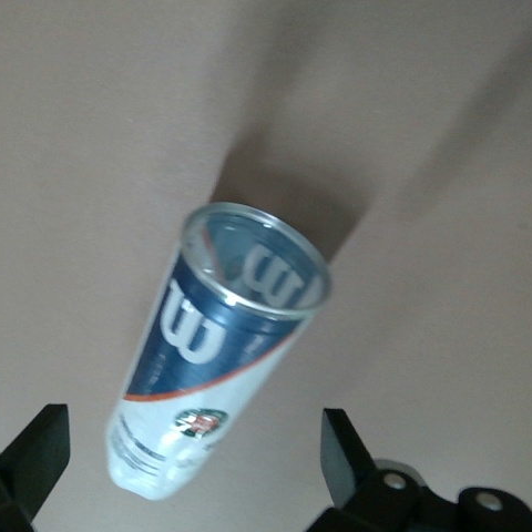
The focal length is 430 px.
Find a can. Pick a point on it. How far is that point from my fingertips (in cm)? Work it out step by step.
Where the fingertips would meet: at (195, 433), depth ~ 16.4 cm
Can: at (247, 283), depth ~ 23.6 cm
Forward = object depth - fingertip depth = 23.6 - 16.4 = 7.2 cm
Right of the fingertips ~ 2.4 cm
Down from the fingertips ~ -5.5 cm
Straight-line distance = sqrt(forward**2 + right**2 + down**2) = sqrt(7.2**2 + 2.4**2 + (-5.5)**2) = 9.4 cm
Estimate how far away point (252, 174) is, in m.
0.22
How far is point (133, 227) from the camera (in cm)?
25.3
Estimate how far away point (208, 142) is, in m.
0.21
